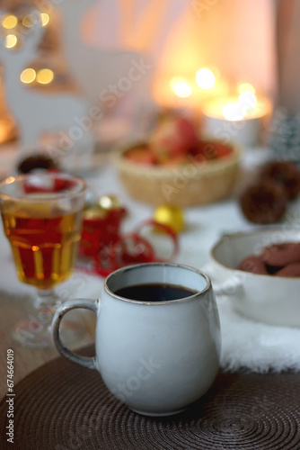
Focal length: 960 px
Q: Who is nearer to the camera, the surface at (268, 235) or the dark coffee in mug at (154, 292)?
A: The dark coffee in mug at (154, 292).
Q: What depth would a depth sensor at the camera report for the mug rim at (161, 265)? Measure in cm.
A: 80.1 cm.
Q: If I drew a straight line from the surface at (43, 292) to the lit candle at (235, 117), how long would it be? Measure in cm.
A: 80.3 cm.
Q: Give me the direct distance from the surface at (268, 235) to the dark coffee in mug at (154, 292). Measure in cm.
A: 24.0 cm.
Q: Distance, the mug rim at (161, 265) to the surface at (128, 91)? Measure in cm.
A: 129.5 cm.
Q: Is the white ceramic mug at (153, 338) out past 140 cm from the camera? Answer yes or no.
A: No.
Q: Depth of the lit candle at (235, 117) from the viewer? Measure in cm.
A: 167.4 cm.
Q: The white ceramic mug at (153, 338) to the surface at (181, 1), how far? Measure in cm.
A: 136.2 cm.
